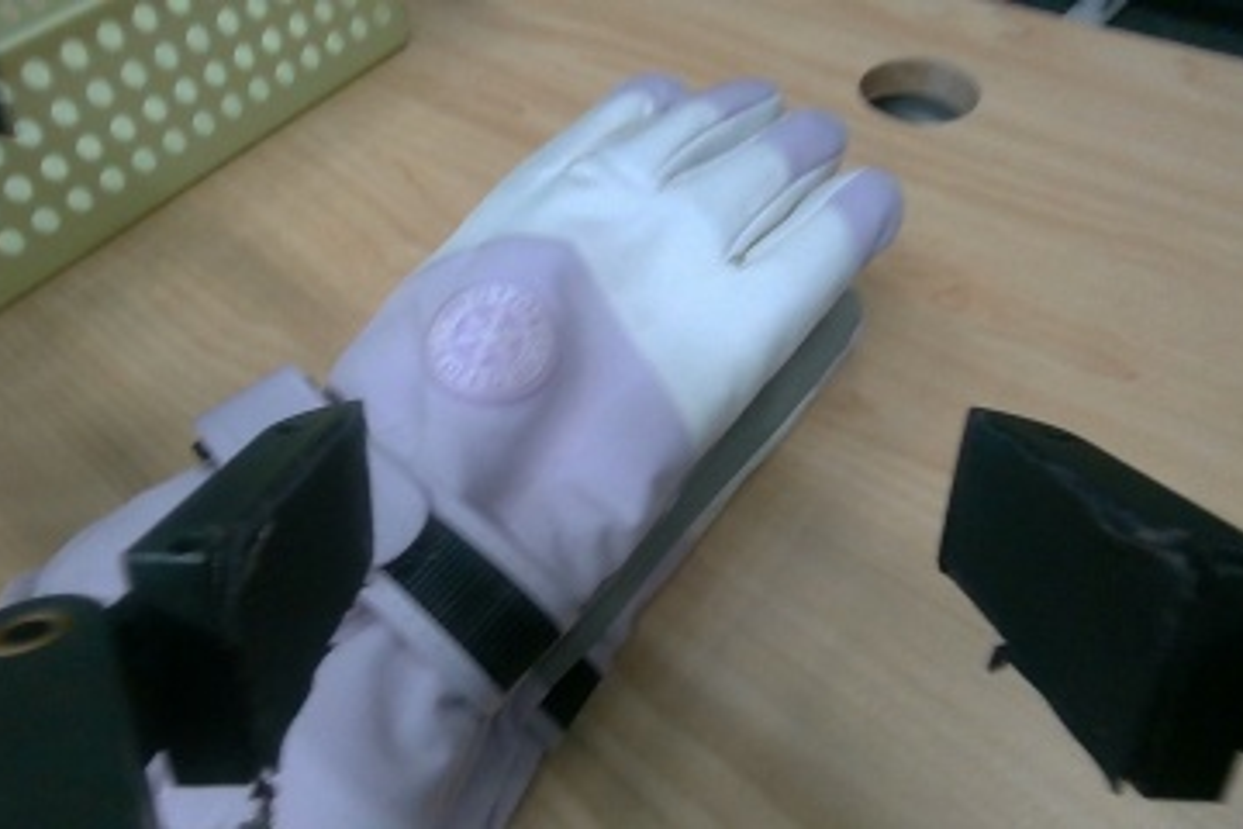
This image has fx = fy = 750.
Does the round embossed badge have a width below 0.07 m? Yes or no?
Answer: yes
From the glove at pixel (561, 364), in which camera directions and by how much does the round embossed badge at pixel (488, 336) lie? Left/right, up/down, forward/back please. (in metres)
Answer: left by 0.016 m, up by 0.006 m, back by 0.002 m
